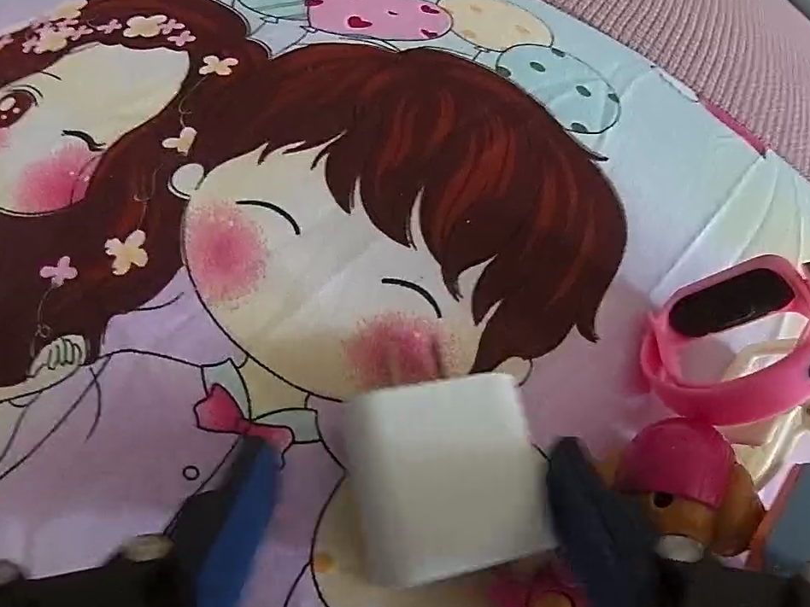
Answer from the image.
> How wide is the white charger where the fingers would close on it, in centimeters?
4.1
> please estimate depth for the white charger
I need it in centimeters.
10.4
